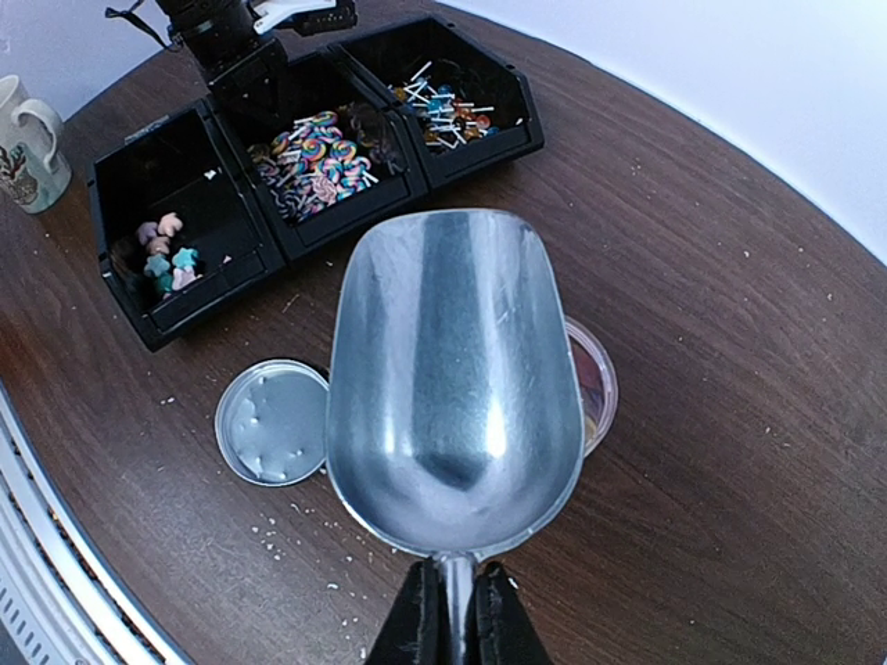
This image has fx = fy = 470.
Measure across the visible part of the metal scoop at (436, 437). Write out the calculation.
Actual span ≈ 5.6 cm
Edge pixels: (327, 437), (582, 437)
Span in the image = 582 − 327 = 255 px
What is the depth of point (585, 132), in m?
0.441
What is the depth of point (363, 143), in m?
0.401
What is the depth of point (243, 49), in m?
0.296
